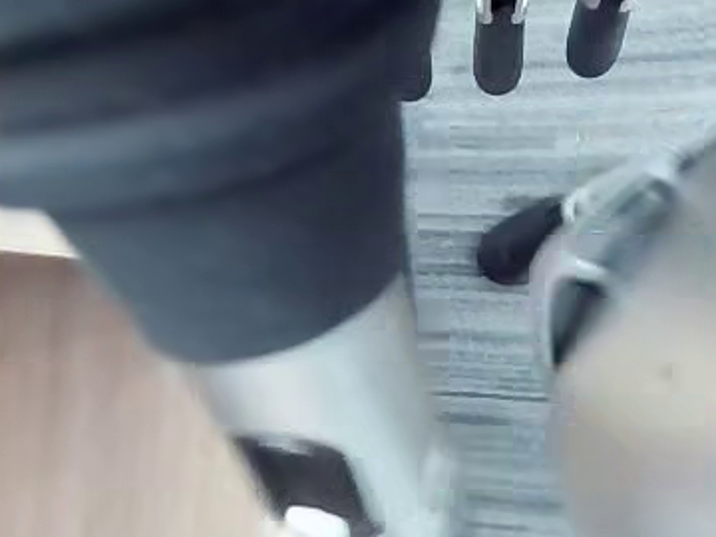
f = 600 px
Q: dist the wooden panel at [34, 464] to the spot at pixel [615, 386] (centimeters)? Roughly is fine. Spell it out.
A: Sixty-nine centimetres.
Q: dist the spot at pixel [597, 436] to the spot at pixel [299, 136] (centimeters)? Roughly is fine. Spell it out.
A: Nine centimetres.
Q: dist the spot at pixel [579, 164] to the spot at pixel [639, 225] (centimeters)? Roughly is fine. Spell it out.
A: Forty-eight centimetres.
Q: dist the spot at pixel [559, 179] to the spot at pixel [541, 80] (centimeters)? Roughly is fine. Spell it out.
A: Eleven centimetres.
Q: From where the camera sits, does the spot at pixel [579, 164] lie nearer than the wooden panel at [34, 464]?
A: Yes.
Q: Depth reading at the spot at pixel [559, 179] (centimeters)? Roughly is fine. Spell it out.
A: Fifty-eight centimetres.
